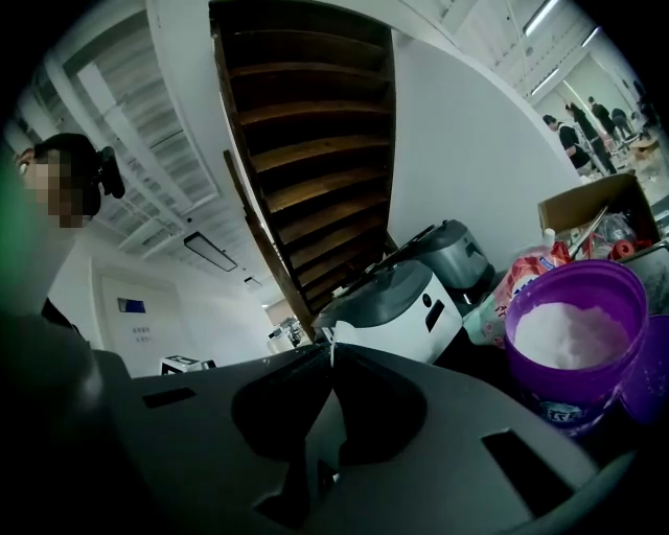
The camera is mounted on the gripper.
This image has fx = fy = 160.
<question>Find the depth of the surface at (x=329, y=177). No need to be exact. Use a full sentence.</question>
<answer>Measured from the camera, the surface at (x=329, y=177) is 117 centimeters away.</answer>
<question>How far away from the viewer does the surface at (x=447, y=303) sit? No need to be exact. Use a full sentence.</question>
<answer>The surface at (x=447, y=303) has a depth from the camera of 59 centimeters.</answer>
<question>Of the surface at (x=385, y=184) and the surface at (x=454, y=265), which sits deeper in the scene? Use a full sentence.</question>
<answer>Measured from the camera, the farther of the surface at (x=385, y=184) and the surface at (x=454, y=265) is the surface at (x=385, y=184).</answer>
